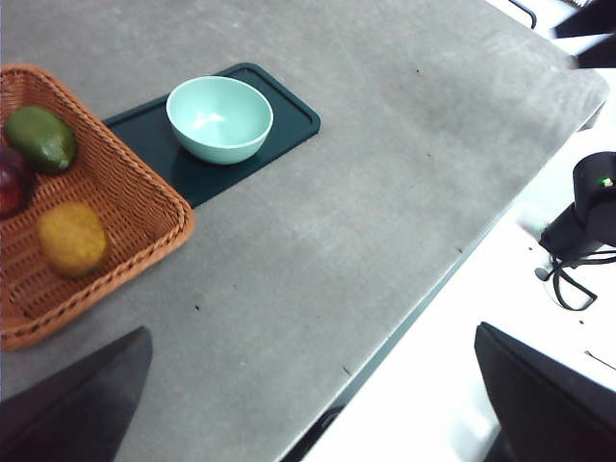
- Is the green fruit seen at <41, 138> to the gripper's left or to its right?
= left
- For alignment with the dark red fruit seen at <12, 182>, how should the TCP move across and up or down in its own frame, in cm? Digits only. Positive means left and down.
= 28.1, 2.8
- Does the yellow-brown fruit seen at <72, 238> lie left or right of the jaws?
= left
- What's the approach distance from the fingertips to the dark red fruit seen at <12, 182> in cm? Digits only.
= 29.1
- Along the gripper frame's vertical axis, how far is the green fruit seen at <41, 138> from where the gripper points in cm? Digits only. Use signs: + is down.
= -0.5
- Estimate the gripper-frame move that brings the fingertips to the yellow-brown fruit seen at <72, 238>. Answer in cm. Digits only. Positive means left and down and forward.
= 21.4, 7.0, 25.5
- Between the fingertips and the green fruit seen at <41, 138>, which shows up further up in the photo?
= the green fruit seen at <41, 138>
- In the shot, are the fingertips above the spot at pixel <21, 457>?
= yes
